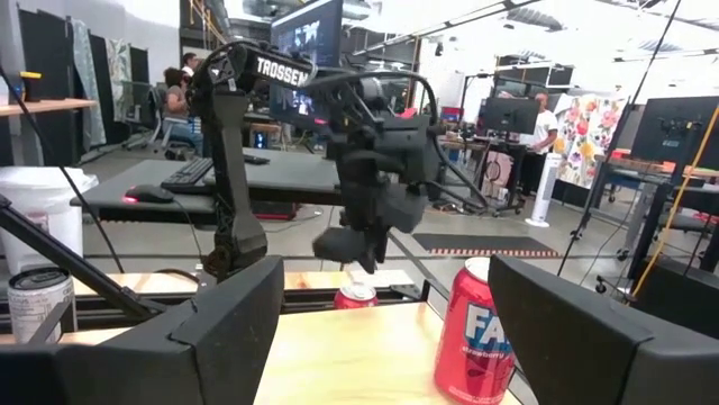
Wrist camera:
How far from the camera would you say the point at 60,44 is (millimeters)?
3677
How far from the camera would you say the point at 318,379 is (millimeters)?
328
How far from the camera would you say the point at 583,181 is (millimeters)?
4889
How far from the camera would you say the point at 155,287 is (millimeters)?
687
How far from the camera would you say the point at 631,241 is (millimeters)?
3382
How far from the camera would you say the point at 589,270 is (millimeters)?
3209
